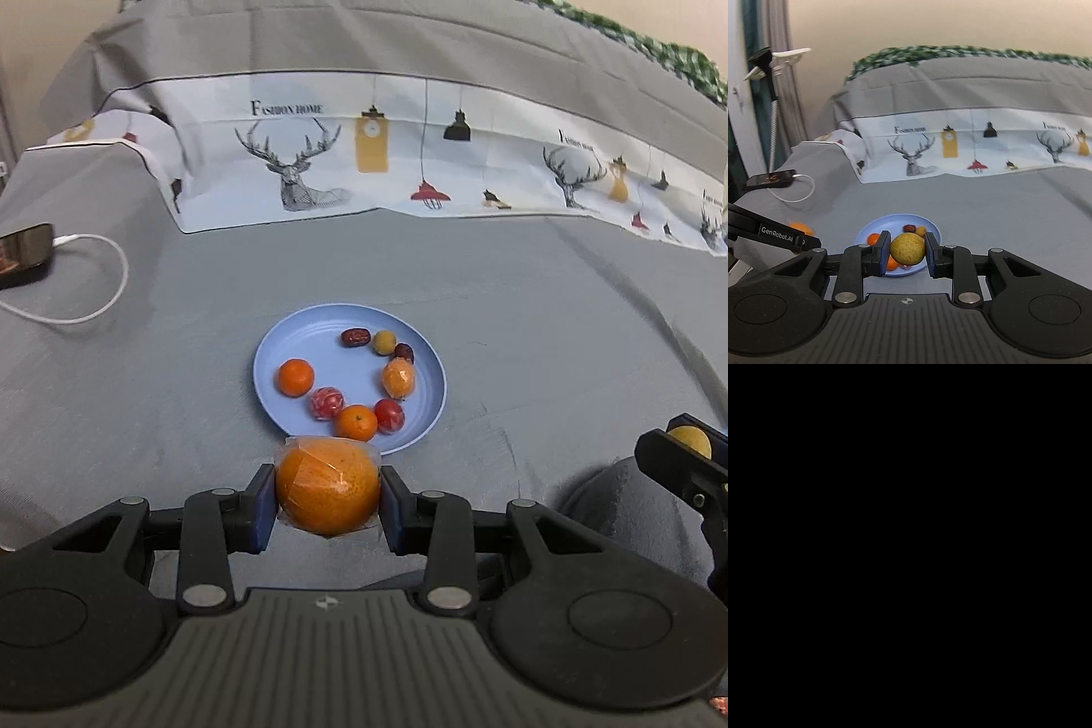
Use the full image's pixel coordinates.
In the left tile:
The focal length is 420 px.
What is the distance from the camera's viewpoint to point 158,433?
32.3cm

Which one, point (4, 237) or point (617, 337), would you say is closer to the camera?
point (4, 237)

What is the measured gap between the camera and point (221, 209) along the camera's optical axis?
61.9 centimetres

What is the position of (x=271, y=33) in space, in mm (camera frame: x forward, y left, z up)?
(530, 143, 566)

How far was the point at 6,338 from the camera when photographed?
0.751 feet

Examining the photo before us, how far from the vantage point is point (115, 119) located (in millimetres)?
495

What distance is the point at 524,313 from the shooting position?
0.562 meters

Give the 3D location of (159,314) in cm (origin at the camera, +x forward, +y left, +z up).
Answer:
(43.1, 23.1, 5.7)

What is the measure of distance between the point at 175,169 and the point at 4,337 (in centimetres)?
44.9

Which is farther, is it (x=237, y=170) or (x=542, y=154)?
(x=542, y=154)

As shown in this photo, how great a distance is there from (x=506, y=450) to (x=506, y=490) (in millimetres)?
46

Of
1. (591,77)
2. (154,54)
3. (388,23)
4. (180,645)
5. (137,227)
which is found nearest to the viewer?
(180,645)

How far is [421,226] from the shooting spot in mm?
665

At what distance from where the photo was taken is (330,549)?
0.325 metres

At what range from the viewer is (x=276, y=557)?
0.313 metres

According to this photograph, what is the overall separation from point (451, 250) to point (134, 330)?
475 mm

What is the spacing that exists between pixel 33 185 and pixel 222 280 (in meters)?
0.290

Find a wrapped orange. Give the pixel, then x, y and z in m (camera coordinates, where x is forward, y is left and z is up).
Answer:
(325, 485), at (0.120, 0.011, -0.036)
